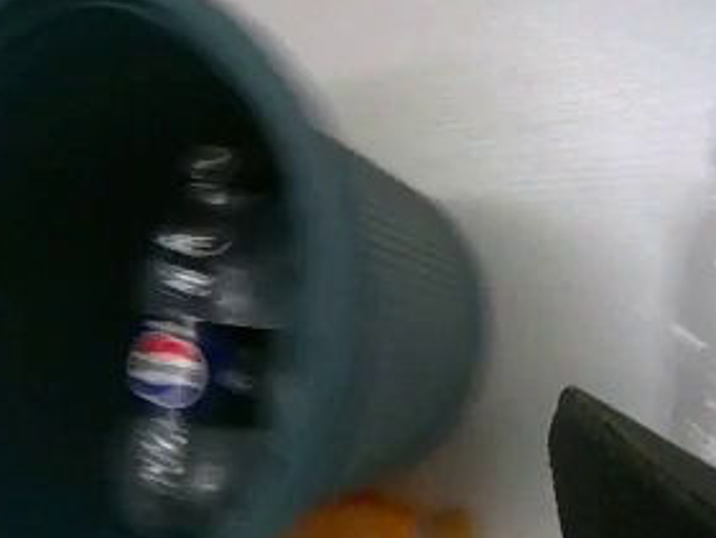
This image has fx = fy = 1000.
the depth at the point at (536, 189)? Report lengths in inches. roughly 19.8 in
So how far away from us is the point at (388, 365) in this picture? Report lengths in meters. roughly 0.386 m
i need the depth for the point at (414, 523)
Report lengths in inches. roughly 18.9 in
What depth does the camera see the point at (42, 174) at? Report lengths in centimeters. roughly 44.2 cm
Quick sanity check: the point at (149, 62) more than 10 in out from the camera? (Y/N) Y
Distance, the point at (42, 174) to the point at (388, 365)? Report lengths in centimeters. roughly 18.2 cm
